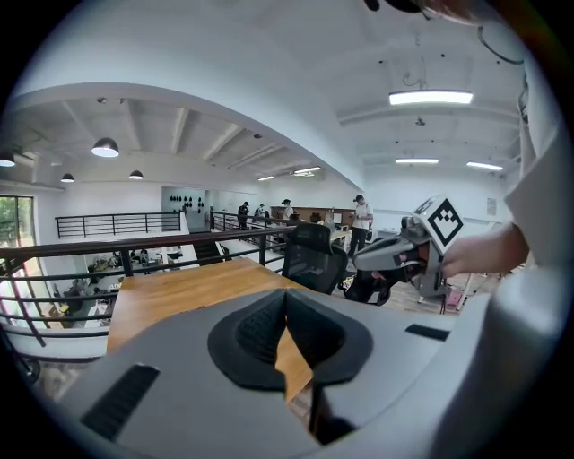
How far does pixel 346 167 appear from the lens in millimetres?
3220

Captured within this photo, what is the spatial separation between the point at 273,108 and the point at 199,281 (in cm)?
191.4

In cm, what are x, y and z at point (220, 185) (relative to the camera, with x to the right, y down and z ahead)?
(-328.0, -193.3, 624.1)

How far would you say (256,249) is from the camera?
1.51m

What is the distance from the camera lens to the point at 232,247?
15.362 ft

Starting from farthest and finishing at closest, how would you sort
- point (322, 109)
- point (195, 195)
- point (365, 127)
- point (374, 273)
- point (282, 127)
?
point (195, 195)
point (365, 127)
point (322, 109)
point (282, 127)
point (374, 273)

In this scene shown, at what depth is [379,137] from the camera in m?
3.04

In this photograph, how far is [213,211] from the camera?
623.8cm

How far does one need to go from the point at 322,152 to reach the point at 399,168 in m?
3.90

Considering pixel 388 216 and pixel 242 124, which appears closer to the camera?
pixel 242 124

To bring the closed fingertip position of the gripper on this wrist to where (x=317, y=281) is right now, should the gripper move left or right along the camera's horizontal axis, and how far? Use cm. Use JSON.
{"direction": "right", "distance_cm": 20.6}

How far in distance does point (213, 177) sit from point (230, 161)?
111.3cm

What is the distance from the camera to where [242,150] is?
483.2 cm

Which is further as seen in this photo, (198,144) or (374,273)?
(198,144)

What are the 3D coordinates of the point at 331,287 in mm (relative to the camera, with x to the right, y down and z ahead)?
(292, 409, 793)

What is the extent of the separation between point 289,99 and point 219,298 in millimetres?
2355

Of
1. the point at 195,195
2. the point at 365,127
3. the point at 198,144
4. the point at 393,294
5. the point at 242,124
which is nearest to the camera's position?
the point at 242,124

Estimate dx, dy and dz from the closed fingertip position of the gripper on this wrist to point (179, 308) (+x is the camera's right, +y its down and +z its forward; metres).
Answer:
(-0.501, 0.344, 0.360)

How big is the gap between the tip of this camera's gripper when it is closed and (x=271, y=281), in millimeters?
824

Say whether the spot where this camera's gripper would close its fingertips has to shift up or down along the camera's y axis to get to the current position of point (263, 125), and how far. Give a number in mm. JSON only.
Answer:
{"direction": "up", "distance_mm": 1135}

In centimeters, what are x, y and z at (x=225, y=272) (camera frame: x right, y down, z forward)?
(-44.2, 35.7, 91.3)

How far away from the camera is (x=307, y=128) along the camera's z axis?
1863 mm

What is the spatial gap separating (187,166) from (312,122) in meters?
5.73

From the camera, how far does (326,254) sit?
2.763 feet

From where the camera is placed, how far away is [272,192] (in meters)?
7.49

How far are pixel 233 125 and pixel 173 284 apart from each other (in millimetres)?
4340

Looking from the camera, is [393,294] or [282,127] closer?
[282,127]
